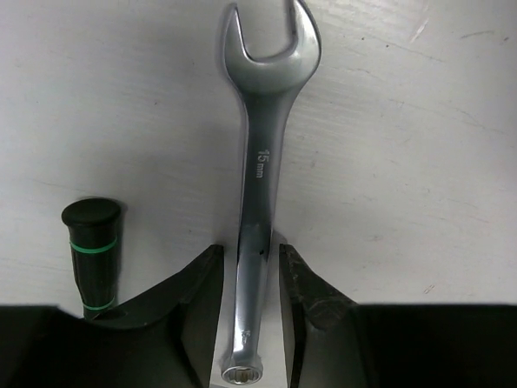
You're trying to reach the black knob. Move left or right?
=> left
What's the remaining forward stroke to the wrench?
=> about 2.0 centimetres
